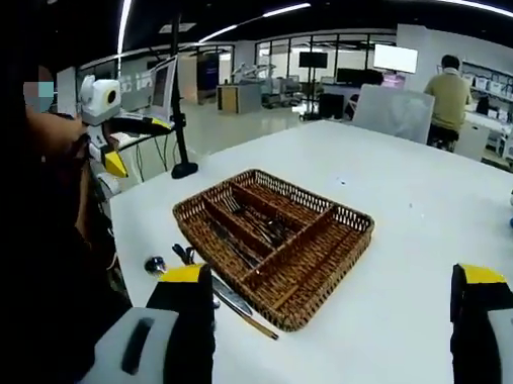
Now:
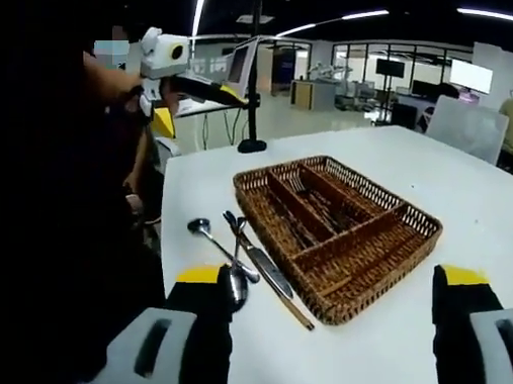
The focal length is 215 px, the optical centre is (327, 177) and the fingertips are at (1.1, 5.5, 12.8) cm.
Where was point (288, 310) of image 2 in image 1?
[251, 326]
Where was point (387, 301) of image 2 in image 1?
[333, 301]
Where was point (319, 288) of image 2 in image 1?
[272, 301]
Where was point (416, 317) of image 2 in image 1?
[363, 310]
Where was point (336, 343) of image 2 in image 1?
[299, 347]
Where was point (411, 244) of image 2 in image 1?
[347, 241]
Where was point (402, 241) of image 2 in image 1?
[338, 240]
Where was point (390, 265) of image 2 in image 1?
[331, 266]
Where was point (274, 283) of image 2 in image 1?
[233, 304]
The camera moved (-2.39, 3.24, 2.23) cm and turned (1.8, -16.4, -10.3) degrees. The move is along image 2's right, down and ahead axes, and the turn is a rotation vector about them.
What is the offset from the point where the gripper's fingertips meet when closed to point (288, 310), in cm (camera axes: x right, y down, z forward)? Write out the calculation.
Same point in image 1: (251, 326)
Lens distortion: too large to triangulate
Depth ≈ 23.0 cm
Right of the camera ≈ -4.9 cm
Down from the camera ≈ 16.9 cm
Offset = (right, down, depth) − fingertips = (-4.9, 16.9, 23.0) − (1.1, 5.5, 12.8) = (-6.0, 11.4, 10.2) cm
Would closing now pinch that exact spot? no
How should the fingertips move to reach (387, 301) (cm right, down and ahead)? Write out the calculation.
Same point in image 1: (333, 301)
Lens distortion: too large to triangulate
Depth ≈ 25.1 cm
Right of the camera ≈ 8.3 cm
Down from the camera ≈ 17.1 cm
Offset = (right, down, depth) − fingertips = (8.3, 17.1, 25.1) − (1.1, 5.5, 12.8) = (7.2, 11.6, 12.3) cm
Would closing now pinch that exact spot? no
